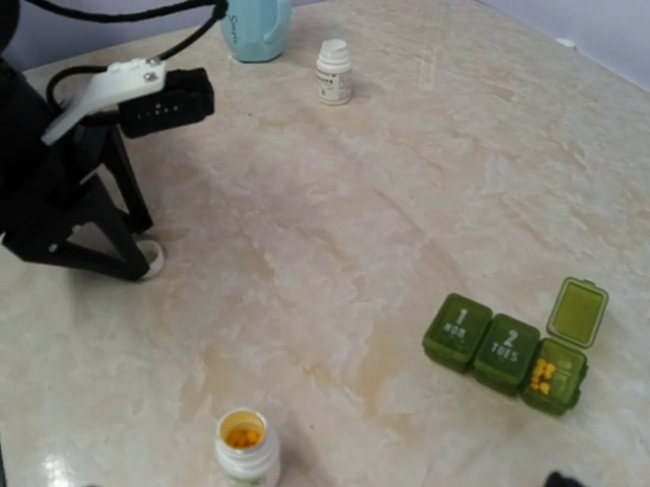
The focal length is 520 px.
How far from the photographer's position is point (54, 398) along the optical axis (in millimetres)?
270

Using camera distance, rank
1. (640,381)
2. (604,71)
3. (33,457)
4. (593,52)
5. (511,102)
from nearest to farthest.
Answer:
(33,457) < (640,381) < (511,102) < (604,71) < (593,52)

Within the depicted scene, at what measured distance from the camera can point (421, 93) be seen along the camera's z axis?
51.8 centimetres

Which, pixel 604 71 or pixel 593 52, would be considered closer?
pixel 604 71

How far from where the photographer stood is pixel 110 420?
262 millimetres

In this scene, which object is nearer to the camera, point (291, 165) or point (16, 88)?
point (16, 88)

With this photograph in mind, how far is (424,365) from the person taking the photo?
0.290 m

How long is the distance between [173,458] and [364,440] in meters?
0.099

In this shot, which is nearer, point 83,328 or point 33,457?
point 33,457

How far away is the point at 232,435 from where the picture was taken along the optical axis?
21.5 centimetres

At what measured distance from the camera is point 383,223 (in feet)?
1.232

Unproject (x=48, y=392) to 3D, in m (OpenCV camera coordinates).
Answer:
(-0.157, 0.086, 0.272)

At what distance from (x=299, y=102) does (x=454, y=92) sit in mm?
163

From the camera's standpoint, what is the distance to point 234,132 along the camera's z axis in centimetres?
46.2

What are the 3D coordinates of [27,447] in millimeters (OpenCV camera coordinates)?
(-158, 111, 247)

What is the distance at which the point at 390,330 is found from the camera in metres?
0.308

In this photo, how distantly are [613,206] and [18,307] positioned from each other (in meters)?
0.457

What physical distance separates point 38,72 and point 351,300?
0.506 metres

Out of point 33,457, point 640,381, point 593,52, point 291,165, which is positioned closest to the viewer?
point 33,457

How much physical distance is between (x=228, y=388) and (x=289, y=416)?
0.127 ft

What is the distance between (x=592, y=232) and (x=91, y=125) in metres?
0.360

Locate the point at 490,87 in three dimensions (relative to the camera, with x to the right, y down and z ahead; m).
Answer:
(0.184, -0.169, 0.533)

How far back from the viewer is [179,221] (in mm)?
376
